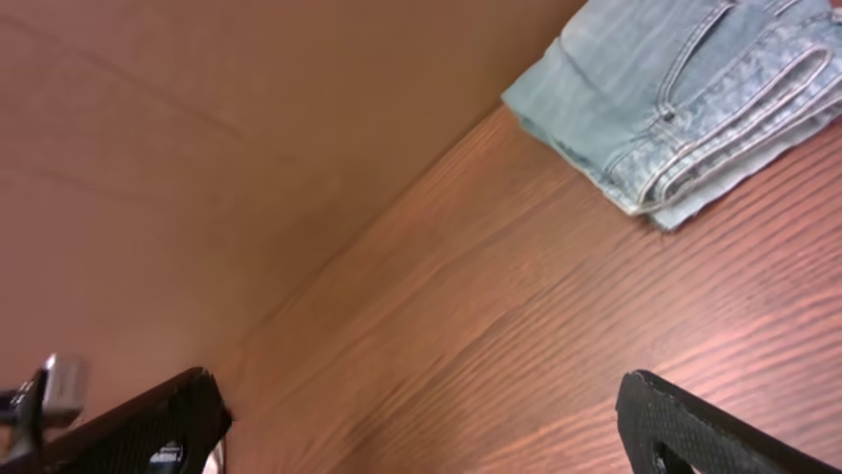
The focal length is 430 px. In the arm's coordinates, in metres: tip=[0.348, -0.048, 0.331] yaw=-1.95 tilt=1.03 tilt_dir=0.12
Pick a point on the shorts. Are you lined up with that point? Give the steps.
Shorts: at (684, 91)
Spot straight below the gripper: (685, 419)
Offset right in the image ~ 0.066 m
Offset up in the image ~ 0.260 m
Image right, in the arm's axes = (cos(yaw), sin(yaw)) = (cos(-1.95), sin(-1.95)) = (-0.370, -0.929)
Image up, in the arm's axes = (-sin(yaw), cos(yaw)) = (0.929, -0.370)
Move = offset right * image right + offset up * image up = 0.066 * (-0.370, -0.929) + 0.260 * (0.929, -0.370) = (0.217, -0.158) m
New position = tip + move = (0.348, -0.048) + (0.217, -0.158) = (0.565, -0.206) m
Length of the move = sqrt(0.217**2 + (-0.158)**2) = 0.268 m
Lined up (within 0.02 m)? 0.268 >= 0.02, so no
